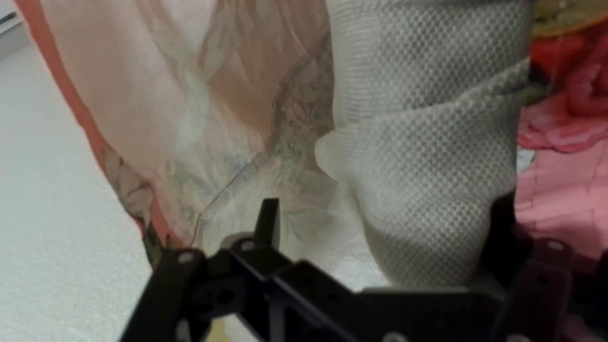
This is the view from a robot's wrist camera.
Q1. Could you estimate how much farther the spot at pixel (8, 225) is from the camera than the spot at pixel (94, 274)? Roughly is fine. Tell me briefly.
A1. By about 140 mm.

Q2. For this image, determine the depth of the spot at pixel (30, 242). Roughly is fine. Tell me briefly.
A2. It's about 523 mm away.

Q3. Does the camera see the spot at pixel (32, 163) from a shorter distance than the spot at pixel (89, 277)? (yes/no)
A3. No

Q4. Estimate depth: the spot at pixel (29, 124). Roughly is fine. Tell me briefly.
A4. Maybe 843 mm.

